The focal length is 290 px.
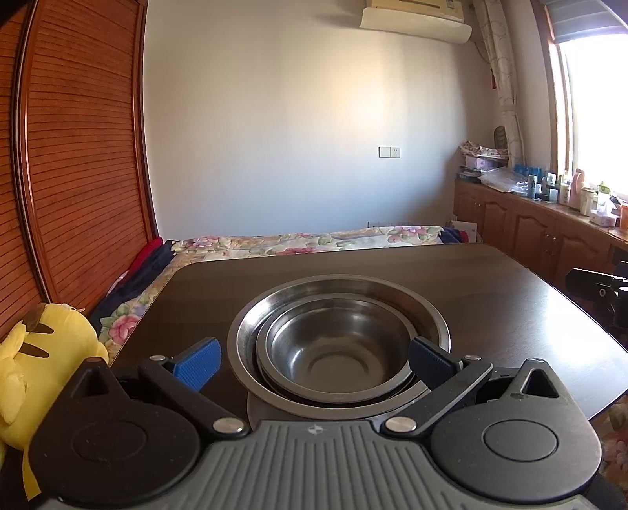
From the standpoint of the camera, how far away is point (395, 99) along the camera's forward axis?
194.1 cm

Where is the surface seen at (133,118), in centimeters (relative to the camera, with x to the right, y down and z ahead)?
(-82.8, -69.9, 99.4)

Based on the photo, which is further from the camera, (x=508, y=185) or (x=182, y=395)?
(x=508, y=185)

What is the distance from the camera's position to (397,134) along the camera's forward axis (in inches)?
81.07

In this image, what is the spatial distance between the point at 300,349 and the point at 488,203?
2033mm

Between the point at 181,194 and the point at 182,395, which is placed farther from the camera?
the point at 181,194

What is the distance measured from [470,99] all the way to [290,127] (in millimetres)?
1569

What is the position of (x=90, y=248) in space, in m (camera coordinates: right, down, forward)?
(-0.784, -0.082, 0.787)

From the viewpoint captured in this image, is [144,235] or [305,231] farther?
[305,231]

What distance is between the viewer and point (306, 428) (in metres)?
0.060

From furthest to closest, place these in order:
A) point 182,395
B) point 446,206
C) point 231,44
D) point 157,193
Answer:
point 446,206 → point 157,193 → point 231,44 → point 182,395

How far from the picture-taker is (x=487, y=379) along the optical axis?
82mm

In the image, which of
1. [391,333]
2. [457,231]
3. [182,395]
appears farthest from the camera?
[457,231]

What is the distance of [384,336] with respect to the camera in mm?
264

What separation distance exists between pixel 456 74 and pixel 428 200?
3.861ft

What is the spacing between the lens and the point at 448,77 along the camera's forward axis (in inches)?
72.98

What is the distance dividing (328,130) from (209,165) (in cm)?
95.4

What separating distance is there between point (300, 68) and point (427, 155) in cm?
122.0

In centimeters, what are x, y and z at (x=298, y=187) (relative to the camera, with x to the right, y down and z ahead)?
(-14.2, -65.3, 218.7)

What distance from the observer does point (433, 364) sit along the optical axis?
0.114m

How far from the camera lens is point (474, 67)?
179.4 cm

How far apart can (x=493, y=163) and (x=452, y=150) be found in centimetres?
38.8

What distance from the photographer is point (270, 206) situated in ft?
7.316
